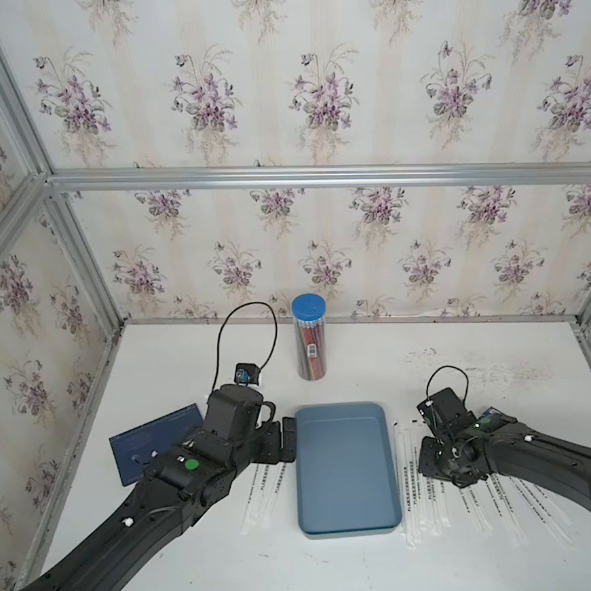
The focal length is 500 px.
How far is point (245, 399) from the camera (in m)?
0.609
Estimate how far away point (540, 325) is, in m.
1.247
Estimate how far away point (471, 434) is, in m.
0.684
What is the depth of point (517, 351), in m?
1.184
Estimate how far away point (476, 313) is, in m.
1.274
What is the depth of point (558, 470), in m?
0.556
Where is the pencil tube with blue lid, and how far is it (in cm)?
(309, 310), 97.8 cm
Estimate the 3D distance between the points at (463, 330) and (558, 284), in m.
0.248
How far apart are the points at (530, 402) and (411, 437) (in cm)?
29.2
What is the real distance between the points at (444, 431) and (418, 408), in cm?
5.5
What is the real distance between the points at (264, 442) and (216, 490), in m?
0.163
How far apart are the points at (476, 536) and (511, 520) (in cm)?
7.4
